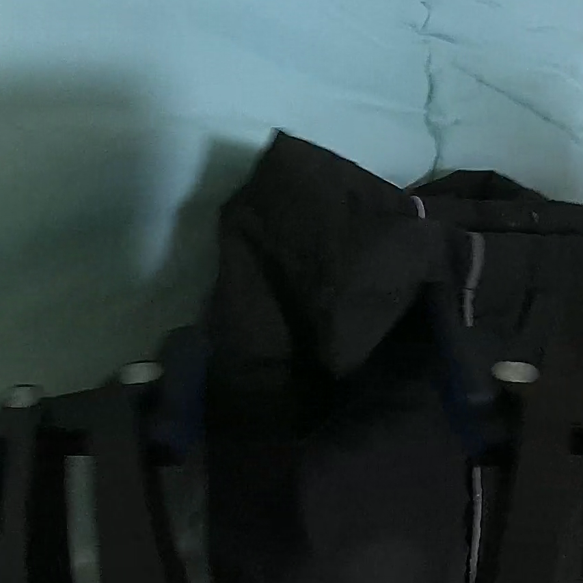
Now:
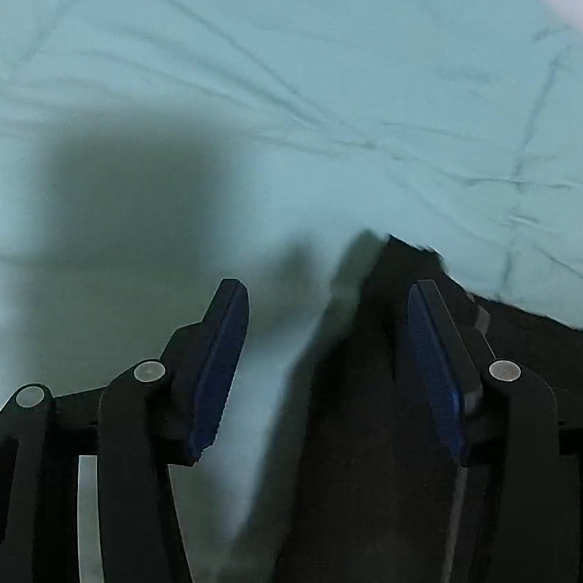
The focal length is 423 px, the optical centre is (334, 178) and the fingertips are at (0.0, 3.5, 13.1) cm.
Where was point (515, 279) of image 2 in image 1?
[442, 100]
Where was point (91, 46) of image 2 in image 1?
out of view
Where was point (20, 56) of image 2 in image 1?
out of view
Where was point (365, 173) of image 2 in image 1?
out of view
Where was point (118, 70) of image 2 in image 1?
out of view
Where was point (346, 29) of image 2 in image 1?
out of view
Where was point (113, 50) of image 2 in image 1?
out of view
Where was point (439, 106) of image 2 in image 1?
out of view
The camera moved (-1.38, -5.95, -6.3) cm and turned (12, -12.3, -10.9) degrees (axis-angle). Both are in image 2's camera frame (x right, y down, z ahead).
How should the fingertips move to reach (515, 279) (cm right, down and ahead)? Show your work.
Same point in image 1: (442, 100)
Lens distortion: too large to triangulate
Depth by eye ≈ 33.4 cm
Right of the camera ≈ 15.6 cm
Down from the camera ≈ 8.7 cm
Offset = (right, down, depth) − fingertips = (15.6, 8.7, 33.4) − (0.0, 3.5, 13.1) = (15.6, 5.2, 20.3) cm
Between the fingers? no
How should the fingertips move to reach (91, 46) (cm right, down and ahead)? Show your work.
Same point in image 1: out of view, so can't triangulate
Depth by eye ≈ 25.2 cm
Right of the camera ≈ -17.1 cm
Down from the camera ≈ -9.3 cm
Offset = (right, down, depth) − fingertips = (-17.1, -9.3, 25.2) − (0.0, 3.5, 13.1) = (-17.1, -12.8, 12.1) cm
Between the fingers? no
